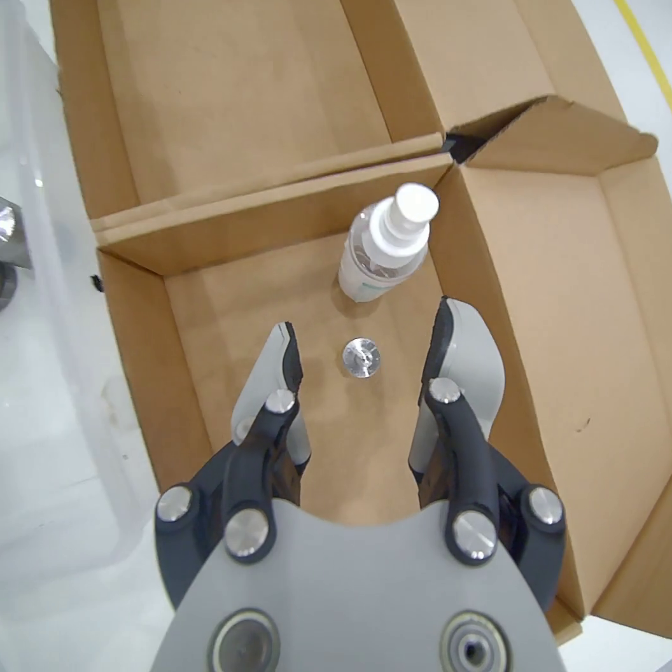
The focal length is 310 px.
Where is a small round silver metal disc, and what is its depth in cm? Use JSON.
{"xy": [363, 357], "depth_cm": 22.5}
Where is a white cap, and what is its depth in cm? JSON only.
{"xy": [386, 247], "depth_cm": 12.7}
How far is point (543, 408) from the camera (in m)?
0.19
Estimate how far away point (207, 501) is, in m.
0.07
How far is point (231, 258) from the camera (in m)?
0.22
